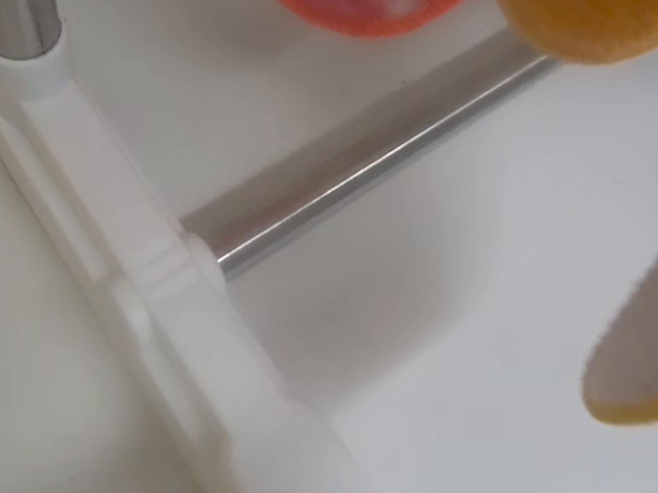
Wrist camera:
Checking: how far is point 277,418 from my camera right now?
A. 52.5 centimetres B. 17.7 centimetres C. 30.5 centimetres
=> B
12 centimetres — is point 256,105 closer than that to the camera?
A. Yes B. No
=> B
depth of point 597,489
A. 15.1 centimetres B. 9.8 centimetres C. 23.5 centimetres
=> C
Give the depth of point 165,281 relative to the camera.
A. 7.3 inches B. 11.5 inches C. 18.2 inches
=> A
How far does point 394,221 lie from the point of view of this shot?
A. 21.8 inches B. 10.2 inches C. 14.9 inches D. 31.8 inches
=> B
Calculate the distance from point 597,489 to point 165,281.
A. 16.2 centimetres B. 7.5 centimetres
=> A
